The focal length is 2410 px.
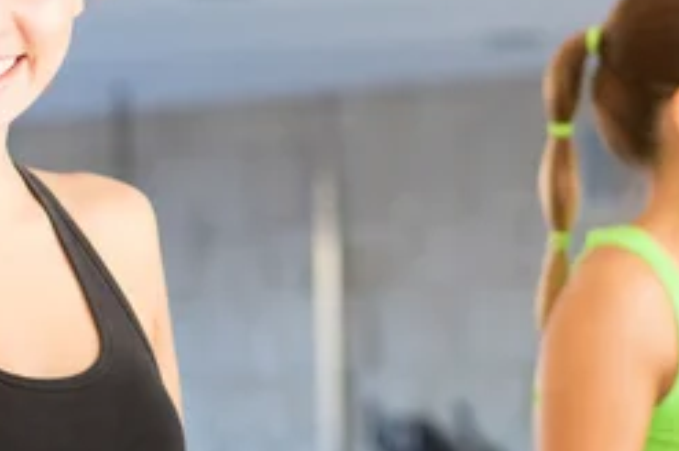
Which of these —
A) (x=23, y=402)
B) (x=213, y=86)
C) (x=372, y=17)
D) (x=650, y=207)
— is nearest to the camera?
(x=23, y=402)

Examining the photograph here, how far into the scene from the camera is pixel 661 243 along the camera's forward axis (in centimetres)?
199

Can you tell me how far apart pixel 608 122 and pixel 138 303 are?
0.79 metres

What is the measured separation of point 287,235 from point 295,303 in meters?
0.29

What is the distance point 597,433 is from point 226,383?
8323 mm

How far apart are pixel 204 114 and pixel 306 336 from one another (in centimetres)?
105

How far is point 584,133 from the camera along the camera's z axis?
28.9ft

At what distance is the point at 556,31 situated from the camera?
26.8 feet

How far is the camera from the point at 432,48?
8533 mm

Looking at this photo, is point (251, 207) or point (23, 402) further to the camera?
point (251, 207)

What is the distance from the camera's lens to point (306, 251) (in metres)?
9.97

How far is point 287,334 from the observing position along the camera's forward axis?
9976mm

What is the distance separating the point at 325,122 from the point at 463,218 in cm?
76

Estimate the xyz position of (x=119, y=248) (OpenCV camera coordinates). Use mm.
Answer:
(-130, 14, 1423)

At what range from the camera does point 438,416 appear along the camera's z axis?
9.70m

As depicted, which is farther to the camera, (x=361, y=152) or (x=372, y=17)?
(x=361, y=152)

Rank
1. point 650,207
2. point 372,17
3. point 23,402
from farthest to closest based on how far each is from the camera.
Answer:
point 372,17
point 650,207
point 23,402

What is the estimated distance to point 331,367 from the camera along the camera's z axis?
9.89 meters

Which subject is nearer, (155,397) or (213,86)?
(155,397)

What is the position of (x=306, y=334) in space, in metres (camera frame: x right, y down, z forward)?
(-0.14, 0.45, 9.95)

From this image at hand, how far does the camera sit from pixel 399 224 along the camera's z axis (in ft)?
32.2

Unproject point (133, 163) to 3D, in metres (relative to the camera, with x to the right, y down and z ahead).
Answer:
(-0.87, -0.26, 10.20)

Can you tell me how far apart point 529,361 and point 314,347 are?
38.5 inches
